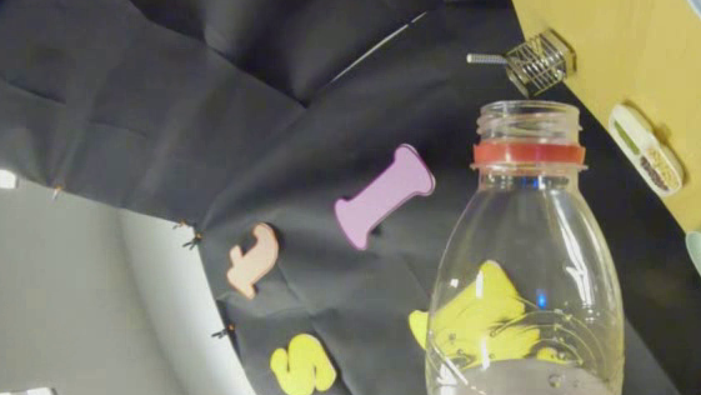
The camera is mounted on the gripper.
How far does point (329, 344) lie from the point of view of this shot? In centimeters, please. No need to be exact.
About 111 centimeters.
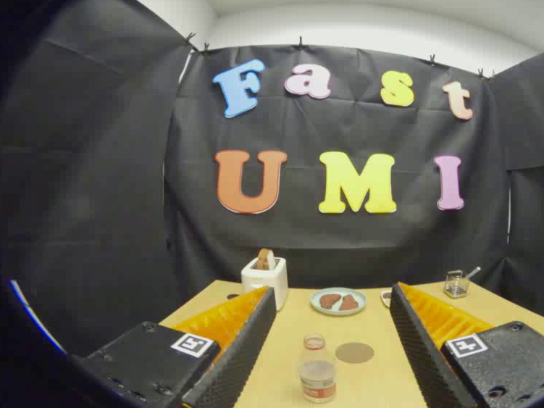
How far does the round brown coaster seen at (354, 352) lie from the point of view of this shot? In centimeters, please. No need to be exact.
About 45 centimeters.
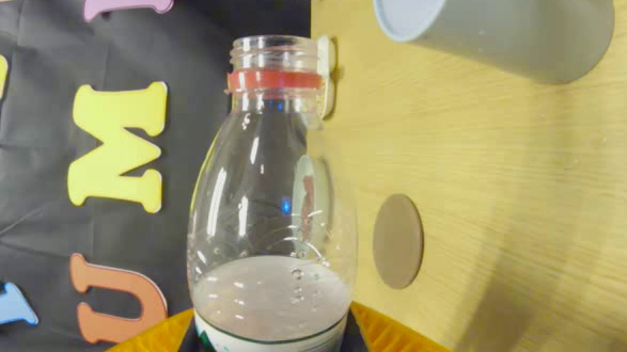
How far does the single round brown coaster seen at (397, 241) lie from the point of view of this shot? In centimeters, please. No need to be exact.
About 38 centimeters.
